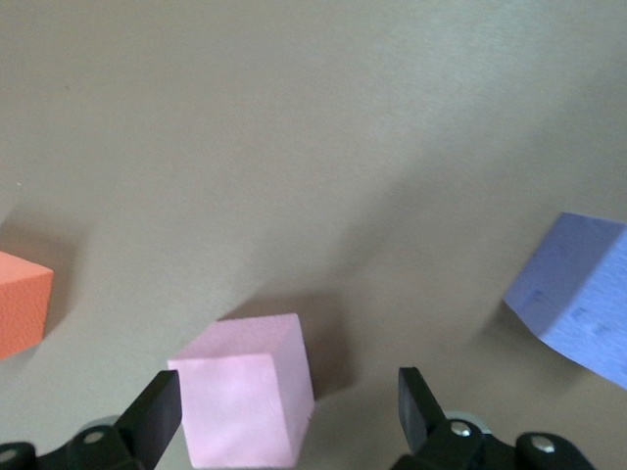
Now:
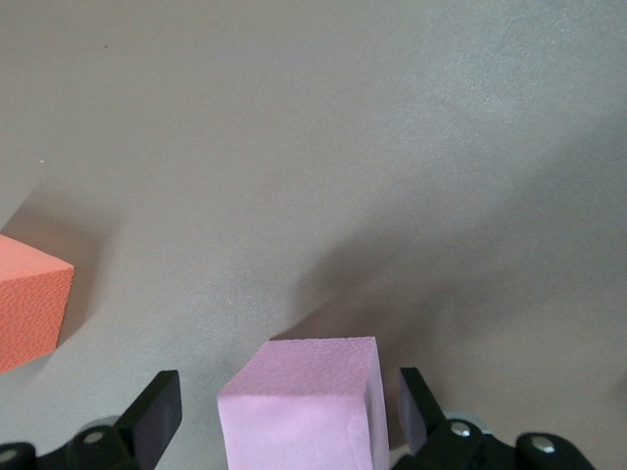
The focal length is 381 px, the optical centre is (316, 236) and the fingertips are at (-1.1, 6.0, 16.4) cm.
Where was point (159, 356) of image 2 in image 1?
[130, 340]
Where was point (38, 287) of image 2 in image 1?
[24, 289]
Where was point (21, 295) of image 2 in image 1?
[9, 296]
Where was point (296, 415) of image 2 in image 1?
[225, 372]
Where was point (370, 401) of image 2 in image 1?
[283, 358]
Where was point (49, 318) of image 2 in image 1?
[35, 315]
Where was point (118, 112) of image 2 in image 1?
[81, 140]
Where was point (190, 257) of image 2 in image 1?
[150, 257]
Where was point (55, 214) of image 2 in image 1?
[33, 228]
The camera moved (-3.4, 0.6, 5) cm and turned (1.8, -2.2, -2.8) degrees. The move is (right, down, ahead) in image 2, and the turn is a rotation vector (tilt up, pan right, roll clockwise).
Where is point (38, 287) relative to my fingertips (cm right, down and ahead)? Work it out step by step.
Match in image 1: (24, 289)
Lens distortion: small
With the camera's turn undone = (24, 289) rotated by (-1.8, 2.2, 2.8) degrees = (43, 286)
Disparity in x = 43 - 38 = 5 px, too small to triangulate
Depth ≈ 20.0 cm
Right of the camera ≈ -14.8 cm
Down from the camera ≈ 2.7 cm
From the fingertips = (right, down, depth) - fingertips = (-14.8, 2.7, 20.0) - (-1.1, 6.0, 16.4) = (-13.7, -3.3, 3.6) cm
Is that point where the fingertips would close? no
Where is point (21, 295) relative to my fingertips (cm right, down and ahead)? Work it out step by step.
Match in image 1: (9, 296)
Lens distortion: small
With the camera's turn undone = (9, 296) rotated by (-1.8, 2.2, 2.8) degrees = (28, 292)
Disparity in x = 28 - 21 = 7 px, too small to triangulate
Depth ≈ 19.1 cm
Right of the camera ≈ -15.0 cm
Down from the camera ≈ 3.0 cm
From the fingertips = (right, down, depth) - fingertips = (-15.0, 3.0, 19.1) - (-1.1, 6.0, 16.4) = (-13.9, -3.0, 2.7) cm
Is that point where the fingertips would close? no
